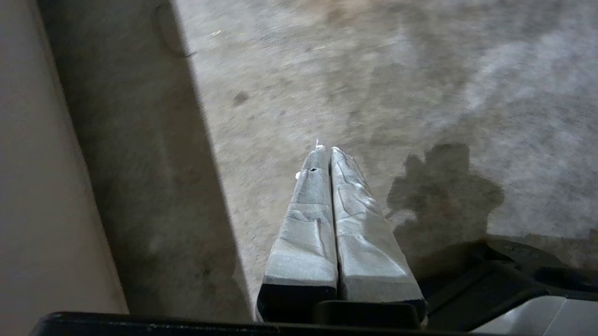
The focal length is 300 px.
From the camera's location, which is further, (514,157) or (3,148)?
(514,157)

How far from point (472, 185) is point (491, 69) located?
0.197 metres

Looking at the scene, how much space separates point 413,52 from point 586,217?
1.380 ft

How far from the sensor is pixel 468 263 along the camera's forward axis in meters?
0.543

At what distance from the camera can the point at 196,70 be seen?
0.518m

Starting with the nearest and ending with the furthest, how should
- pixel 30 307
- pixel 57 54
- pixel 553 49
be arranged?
pixel 30 307
pixel 553 49
pixel 57 54

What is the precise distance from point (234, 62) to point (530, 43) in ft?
1.605

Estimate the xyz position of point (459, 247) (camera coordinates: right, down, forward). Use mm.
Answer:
(288, 138, 543)

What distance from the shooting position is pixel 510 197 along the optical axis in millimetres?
526

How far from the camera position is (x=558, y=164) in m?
0.515

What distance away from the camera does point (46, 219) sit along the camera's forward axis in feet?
1.064

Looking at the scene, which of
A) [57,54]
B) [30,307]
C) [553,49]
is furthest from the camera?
[57,54]

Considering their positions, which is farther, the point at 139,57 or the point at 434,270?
the point at 434,270

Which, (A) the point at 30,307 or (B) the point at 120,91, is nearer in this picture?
(A) the point at 30,307

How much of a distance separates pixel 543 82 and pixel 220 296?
682 mm

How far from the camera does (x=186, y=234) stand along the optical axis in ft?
1.829

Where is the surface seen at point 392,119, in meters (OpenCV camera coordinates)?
(0.159, -0.089, 0.515)

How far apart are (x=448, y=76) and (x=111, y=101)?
58.4 cm

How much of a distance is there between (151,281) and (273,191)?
0.295 metres

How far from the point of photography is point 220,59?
51.3 cm

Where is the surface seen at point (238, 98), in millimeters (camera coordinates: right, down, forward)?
(-105, -126, 521)

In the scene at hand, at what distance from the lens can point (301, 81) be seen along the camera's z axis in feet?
1.682

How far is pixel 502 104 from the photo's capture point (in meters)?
0.505
